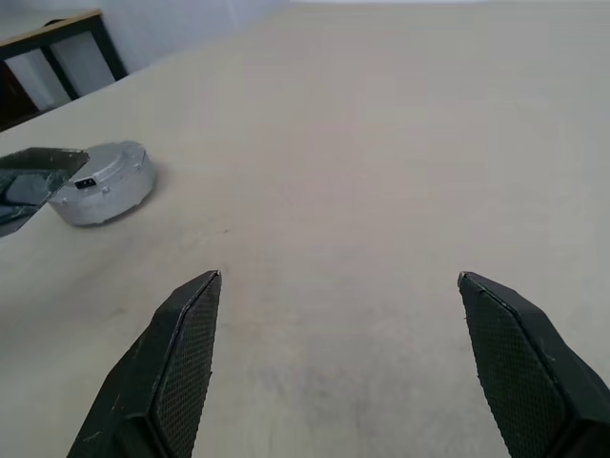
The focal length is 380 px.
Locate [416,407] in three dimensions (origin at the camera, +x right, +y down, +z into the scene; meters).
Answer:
(0.048, 0.074, 0.153)

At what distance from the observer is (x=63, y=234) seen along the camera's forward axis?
307 millimetres

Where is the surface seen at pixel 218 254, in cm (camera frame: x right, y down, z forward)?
(-5.4, 1.8, 25.4)

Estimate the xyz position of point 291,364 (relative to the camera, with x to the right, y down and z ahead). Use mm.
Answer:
(-4, 67, 182)

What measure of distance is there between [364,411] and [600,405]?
112 mm

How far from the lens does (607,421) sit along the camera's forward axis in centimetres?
5.9

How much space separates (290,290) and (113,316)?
10.9 centimetres

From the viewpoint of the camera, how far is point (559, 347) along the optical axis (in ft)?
0.231

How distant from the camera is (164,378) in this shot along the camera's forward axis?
2.62 inches

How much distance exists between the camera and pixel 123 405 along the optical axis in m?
0.062

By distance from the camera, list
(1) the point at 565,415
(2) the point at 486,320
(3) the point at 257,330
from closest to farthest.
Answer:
(1) the point at 565,415, (2) the point at 486,320, (3) the point at 257,330

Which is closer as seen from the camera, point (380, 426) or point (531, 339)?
point (531, 339)

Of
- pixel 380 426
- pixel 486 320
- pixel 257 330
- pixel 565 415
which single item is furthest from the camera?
pixel 257 330

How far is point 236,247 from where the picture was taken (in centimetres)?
25.5

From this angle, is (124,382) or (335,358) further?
(335,358)

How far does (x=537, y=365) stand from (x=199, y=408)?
0.222 feet

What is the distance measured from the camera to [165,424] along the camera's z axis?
0.064 m

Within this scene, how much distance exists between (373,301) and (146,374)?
5.65 inches

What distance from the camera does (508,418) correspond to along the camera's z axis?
0.253 feet

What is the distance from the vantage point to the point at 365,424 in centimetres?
15.5

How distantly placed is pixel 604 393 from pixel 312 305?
0.148 m

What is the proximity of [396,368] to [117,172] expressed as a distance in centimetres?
24.9
